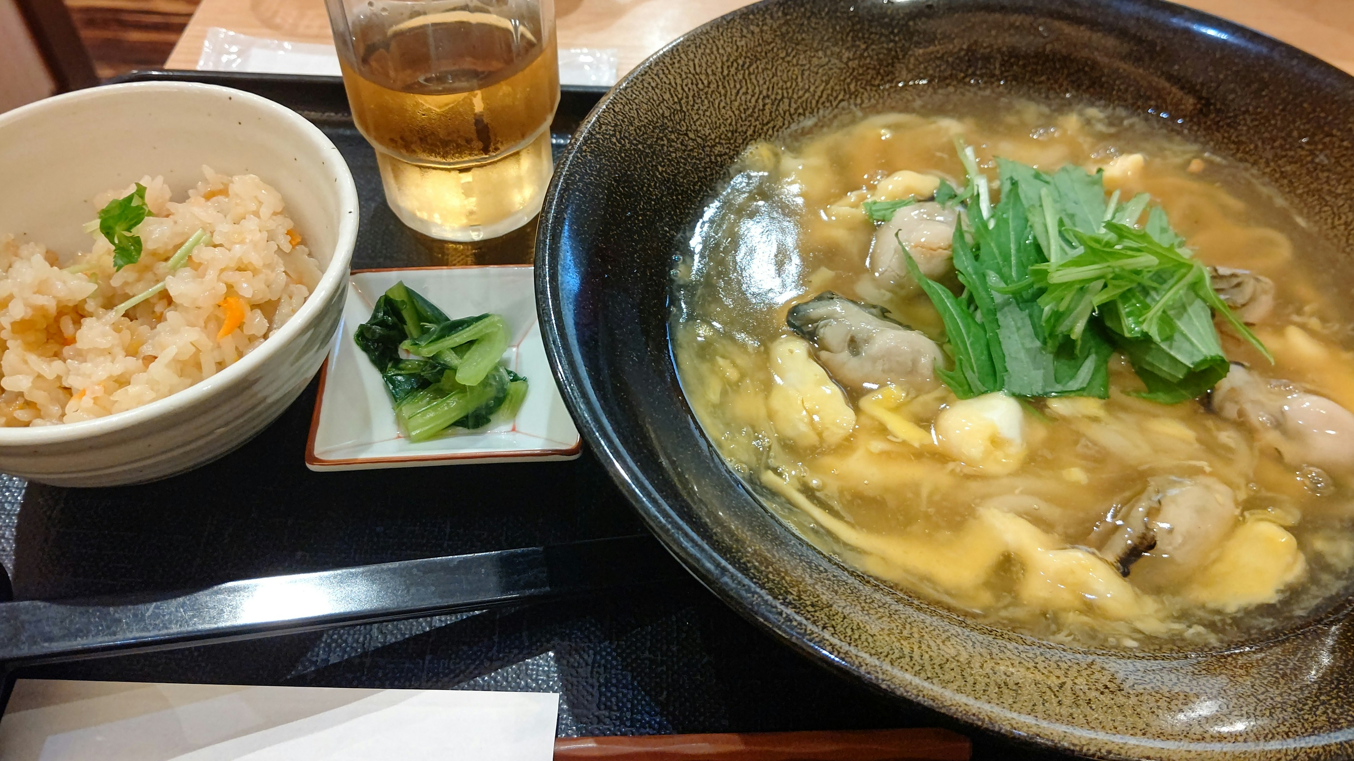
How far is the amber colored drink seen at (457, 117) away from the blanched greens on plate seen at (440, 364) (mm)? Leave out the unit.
96
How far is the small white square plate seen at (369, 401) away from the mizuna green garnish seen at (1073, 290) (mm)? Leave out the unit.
229
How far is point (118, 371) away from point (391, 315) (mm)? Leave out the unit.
88
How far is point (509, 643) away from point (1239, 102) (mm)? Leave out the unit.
339
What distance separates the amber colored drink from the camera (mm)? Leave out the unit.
348
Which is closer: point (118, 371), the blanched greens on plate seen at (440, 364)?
point (118, 371)
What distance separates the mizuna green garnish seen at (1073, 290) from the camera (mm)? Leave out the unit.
304
